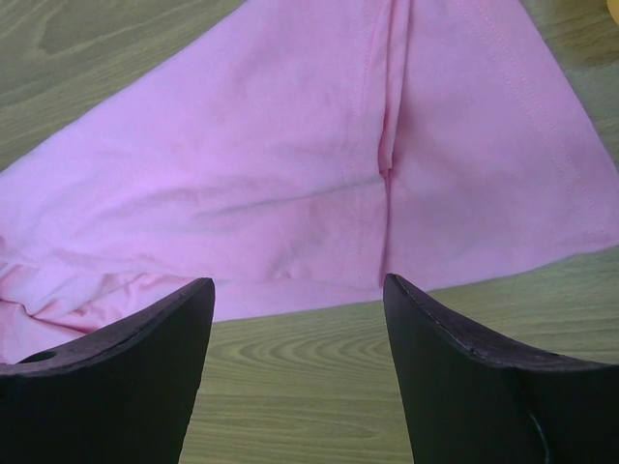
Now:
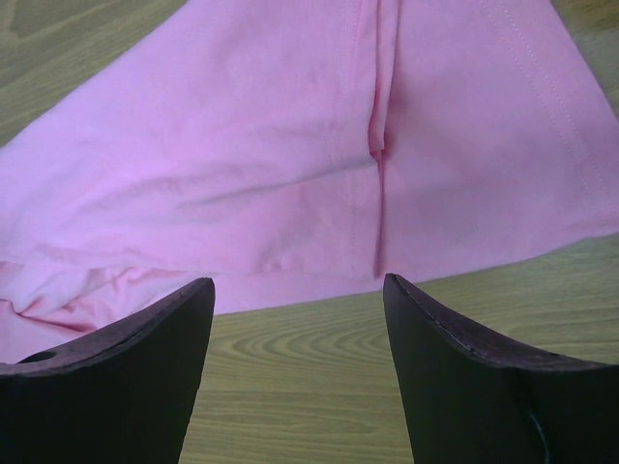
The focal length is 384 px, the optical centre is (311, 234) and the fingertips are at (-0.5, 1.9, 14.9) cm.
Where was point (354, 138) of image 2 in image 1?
[364, 158]
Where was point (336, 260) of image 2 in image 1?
[344, 270]
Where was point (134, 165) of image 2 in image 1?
[153, 176]
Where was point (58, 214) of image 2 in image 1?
[75, 220]
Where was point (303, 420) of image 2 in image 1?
[306, 424]
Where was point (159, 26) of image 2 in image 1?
[183, 49]
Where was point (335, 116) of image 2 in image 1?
[347, 137]
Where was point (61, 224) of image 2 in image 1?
[78, 230]
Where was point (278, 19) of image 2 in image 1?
[296, 47]
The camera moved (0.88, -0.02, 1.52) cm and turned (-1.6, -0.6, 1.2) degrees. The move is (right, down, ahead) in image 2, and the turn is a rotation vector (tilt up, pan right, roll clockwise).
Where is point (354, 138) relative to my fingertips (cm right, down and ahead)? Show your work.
In image 1: (364, 158)
Lens distortion: small
Without the rotation = (364, 158) rotated by (1.6, 0.6, -1.2) degrees = (367, 146)
Parallax in x = 367 - 354 = 13 px
Pixels from centre = 367 - 311 = 56 px
Depth = (focal length × move right - pixels from centre × move ahead) / parallax = (384 × 0.88 - 56 × 1.52) / 13 = (337.92 - 85.12) / 13 = 252.8 / 13 = 19.4 cm
Right of the camera = (x - centre x) × depth / focal length = (354 - 311) × 19.4 / 384 = 2.2 cm
Down from the camera = (y - centre y) × depth / focal length = (138 - 234) × 19.4 / 384 = -4.8 cm
Offset = (right, down, depth) - fingertips = (2.2, -4.8, 19.4) - (-0.5, 1.9, 14.9) = (2.7, -6.7, 4.5) cm
Between the fingers? no
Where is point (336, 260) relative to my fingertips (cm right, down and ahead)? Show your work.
In image 1: (344, 270)
Lens distortion: small, but the point shifts too little to triangulate reliably
Depth by eye ≈ 24.4 cm
Right of the camera = (x - centre x) × depth / focal length = (336 - 311) × 24.4 / 384 = 1.6 cm
Down from the camera = (y - centre y) × depth / focal length = (260 - 234) × 24.4 / 384 = 1.7 cm
Offset = (right, down, depth) - fingertips = (1.6, 1.7, 24.4) - (-0.5, 1.9, 14.9) = (2.1, -0.2, 9.5) cm
Between the fingers? no
